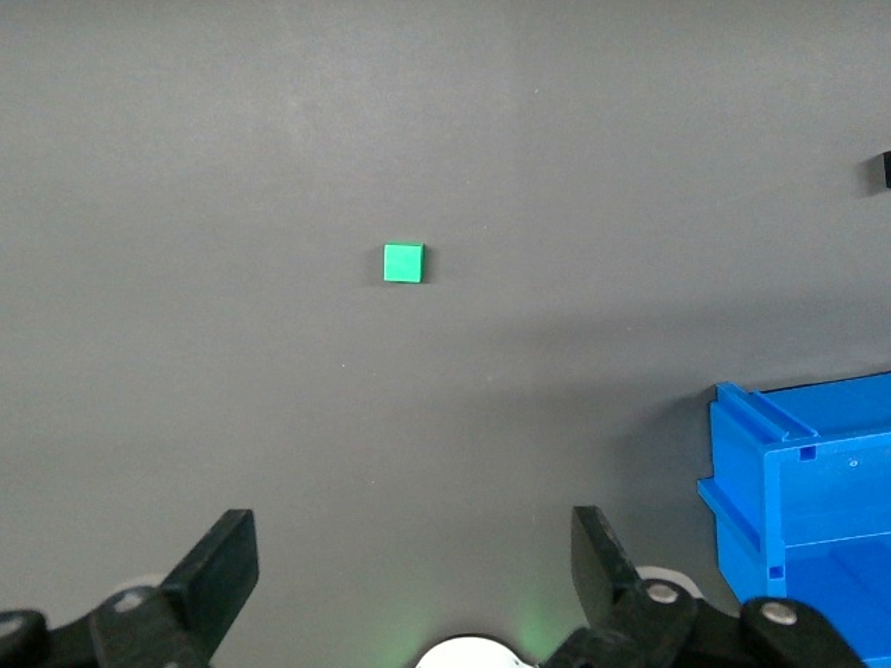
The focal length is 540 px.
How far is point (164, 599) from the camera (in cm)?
11.1
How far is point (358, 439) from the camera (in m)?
0.61
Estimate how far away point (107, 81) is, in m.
0.52
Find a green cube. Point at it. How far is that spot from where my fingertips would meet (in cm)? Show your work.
Where the fingertips would meet: pixel (416, 543), depth ≈ 16.4 cm
Green cube: pixel (404, 256), depth ≈ 53.9 cm
Ahead = object depth − fingertip depth = 53.9 − 16.4 = 37.5 cm
Right of the fingertips ≈ -3.5 cm
Down from the fingertips ≈ -14.5 cm
Straight-line distance = √(ahead² + right² + down²) = √(37.5² + (-3.5)² + (-14.5)²) = 40.4 cm
